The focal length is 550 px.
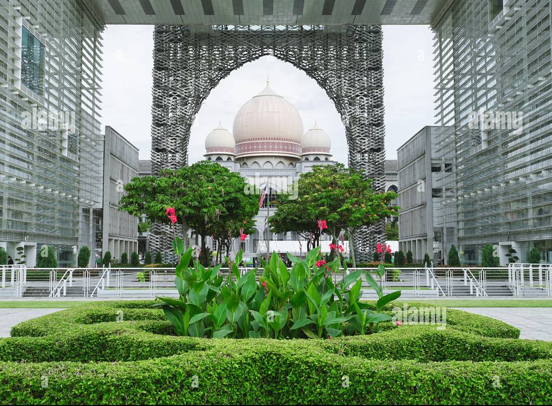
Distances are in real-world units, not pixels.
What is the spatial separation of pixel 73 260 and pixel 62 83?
631 inches

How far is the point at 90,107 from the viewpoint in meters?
51.3

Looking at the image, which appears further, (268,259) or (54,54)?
(54,54)

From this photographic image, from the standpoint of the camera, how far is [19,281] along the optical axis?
76.4 ft

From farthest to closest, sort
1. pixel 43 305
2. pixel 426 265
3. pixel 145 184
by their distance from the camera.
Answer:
pixel 426 265 → pixel 145 184 → pixel 43 305

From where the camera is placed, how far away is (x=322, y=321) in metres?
7.28

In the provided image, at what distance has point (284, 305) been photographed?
7.85 metres

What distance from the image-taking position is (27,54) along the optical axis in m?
40.1

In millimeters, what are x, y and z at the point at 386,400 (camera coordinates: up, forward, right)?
(-1883, 5190, 1053)

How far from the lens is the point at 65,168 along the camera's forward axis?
4744 centimetres

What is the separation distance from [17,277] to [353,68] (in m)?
40.9

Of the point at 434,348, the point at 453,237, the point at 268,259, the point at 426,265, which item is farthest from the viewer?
the point at 453,237

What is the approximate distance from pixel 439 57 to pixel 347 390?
51396mm

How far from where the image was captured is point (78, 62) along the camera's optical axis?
1896 inches

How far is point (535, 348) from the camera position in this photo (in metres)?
6.50

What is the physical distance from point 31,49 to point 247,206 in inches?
774

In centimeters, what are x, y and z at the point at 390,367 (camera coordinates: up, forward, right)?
(-161, 536, 113)

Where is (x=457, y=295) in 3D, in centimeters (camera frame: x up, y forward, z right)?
(-425, 2517, 834)

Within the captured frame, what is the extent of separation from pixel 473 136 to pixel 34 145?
117 feet

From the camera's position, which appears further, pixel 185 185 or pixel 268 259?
pixel 185 185

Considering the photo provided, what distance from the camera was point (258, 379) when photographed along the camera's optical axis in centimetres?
553

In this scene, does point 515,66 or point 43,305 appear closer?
point 43,305
